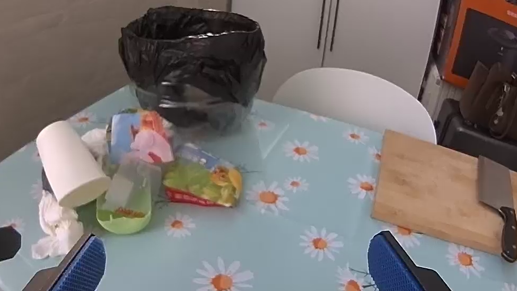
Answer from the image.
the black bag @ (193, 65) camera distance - 45.8 centimetres
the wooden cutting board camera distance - 44.9 centimetres
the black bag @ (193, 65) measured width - 23.7 centimetres
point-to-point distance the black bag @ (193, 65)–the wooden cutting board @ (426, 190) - 40.7 centimetres
